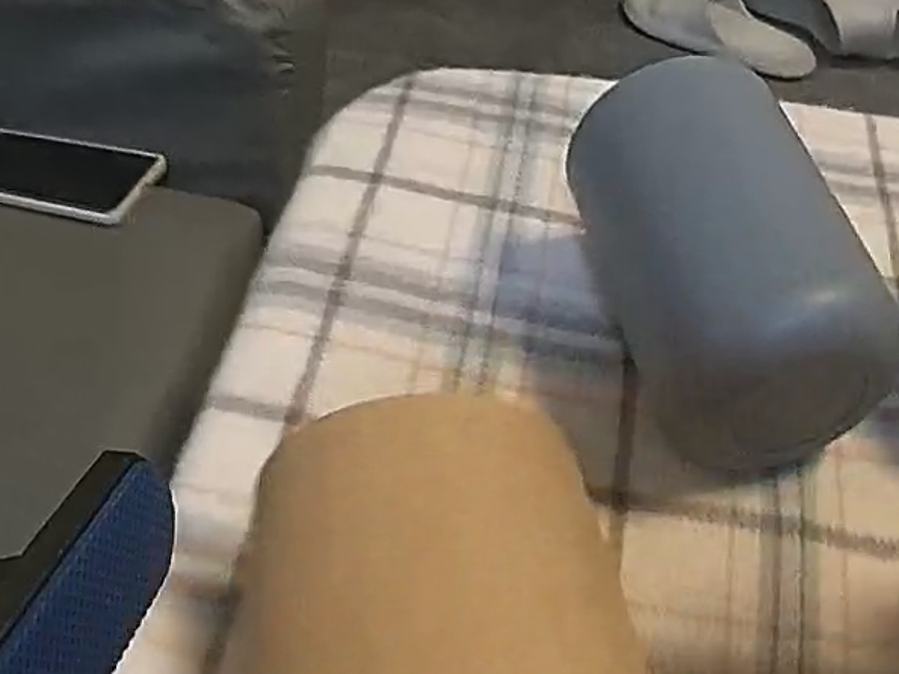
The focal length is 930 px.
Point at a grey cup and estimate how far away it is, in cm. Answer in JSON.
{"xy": [735, 260], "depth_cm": 22.4}
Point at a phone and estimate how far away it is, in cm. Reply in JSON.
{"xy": [55, 174], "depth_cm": 60.1}
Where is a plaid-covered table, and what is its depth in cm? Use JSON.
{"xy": [431, 207], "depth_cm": 32.1}
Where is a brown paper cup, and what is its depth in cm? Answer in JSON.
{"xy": [431, 661], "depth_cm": 12.9}
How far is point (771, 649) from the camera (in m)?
0.210
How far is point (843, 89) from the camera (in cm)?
124.9
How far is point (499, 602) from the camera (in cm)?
14.1
